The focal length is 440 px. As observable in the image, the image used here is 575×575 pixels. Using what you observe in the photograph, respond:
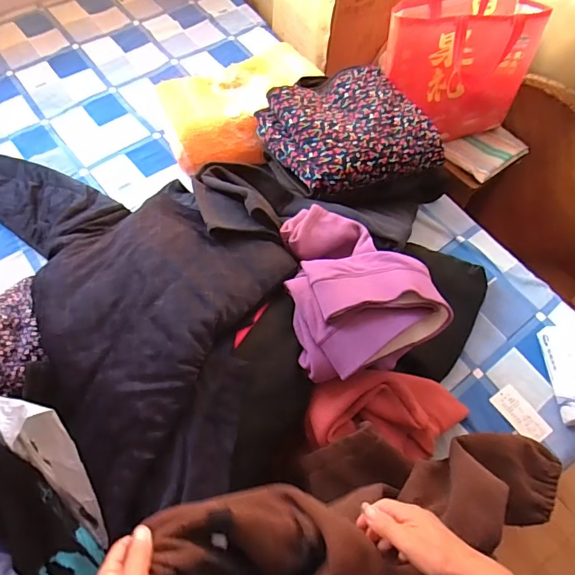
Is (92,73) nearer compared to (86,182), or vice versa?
(86,182)

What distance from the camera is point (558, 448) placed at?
2.576 ft

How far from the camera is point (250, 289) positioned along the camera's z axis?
65.8 cm

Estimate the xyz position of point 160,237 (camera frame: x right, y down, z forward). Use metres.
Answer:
(-0.208, -0.082, 0.722)

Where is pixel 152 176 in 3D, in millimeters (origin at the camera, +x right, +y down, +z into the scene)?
(-315, -259, 1035)

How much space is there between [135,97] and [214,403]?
908 mm

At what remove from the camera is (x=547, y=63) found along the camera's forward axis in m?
1.123

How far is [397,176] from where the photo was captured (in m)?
0.914

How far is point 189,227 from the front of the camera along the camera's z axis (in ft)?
2.410

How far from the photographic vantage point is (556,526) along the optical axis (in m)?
1.106

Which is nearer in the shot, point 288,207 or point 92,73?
point 288,207

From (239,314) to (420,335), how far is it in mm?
277

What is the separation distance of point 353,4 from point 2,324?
103.4cm

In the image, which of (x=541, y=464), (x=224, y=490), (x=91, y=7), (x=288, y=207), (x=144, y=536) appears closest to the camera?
(x=144, y=536)

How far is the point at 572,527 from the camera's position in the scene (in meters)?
1.115

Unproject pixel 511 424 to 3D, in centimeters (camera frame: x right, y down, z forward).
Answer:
(40.2, 24.6, 79.4)

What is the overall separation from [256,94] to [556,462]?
37.77 inches

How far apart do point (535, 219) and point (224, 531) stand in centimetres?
123.2

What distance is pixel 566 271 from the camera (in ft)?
4.448

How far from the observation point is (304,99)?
92.8cm

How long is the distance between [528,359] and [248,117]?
78.4 cm

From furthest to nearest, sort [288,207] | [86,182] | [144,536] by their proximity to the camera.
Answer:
1. [86,182]
2. [288,207]
3. [144,536]

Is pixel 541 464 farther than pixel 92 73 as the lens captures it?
No
